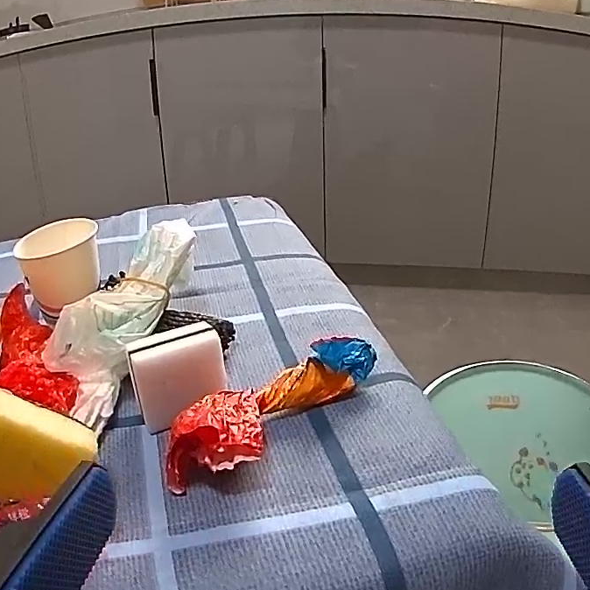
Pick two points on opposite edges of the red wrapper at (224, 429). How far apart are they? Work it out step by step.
Real size ≈ 5.6 cm
Edges: (166, 457), (259, 414)
Apparent size = √((259 − 166)² + (457 − 414)²) = 102 px
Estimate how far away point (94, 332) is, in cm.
33.6
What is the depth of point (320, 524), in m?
0.260
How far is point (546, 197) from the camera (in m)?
1.309
